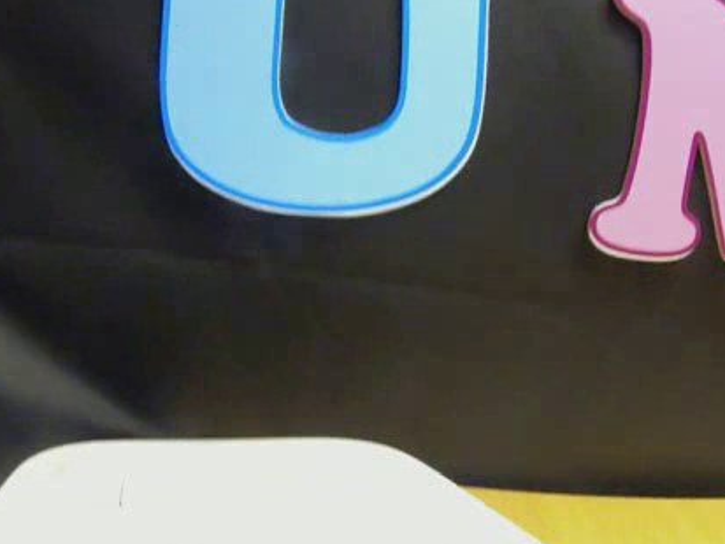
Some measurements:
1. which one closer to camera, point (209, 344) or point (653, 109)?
point (653, 109)
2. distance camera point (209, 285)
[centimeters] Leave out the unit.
53.1
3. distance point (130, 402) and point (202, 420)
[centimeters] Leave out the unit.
9.0
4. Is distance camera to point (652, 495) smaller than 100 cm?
Yes
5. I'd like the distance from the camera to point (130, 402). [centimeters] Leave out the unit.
59.2
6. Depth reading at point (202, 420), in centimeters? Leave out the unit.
59.1
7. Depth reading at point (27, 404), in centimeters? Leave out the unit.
56.8
